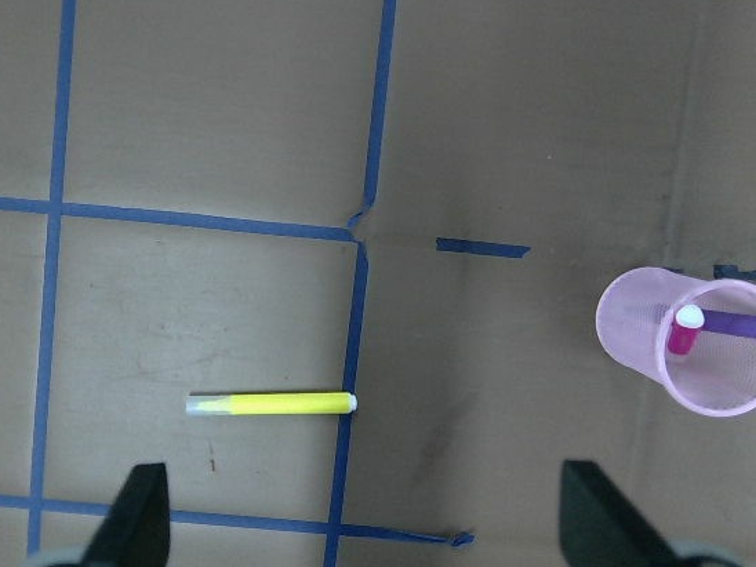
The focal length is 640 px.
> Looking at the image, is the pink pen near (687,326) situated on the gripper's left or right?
right
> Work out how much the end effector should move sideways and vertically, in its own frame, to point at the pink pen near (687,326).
right: 0.243 meters, down: 0.033 meters
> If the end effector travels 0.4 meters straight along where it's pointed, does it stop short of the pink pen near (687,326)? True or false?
false
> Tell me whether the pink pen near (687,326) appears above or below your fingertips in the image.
above
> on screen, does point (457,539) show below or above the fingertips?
below
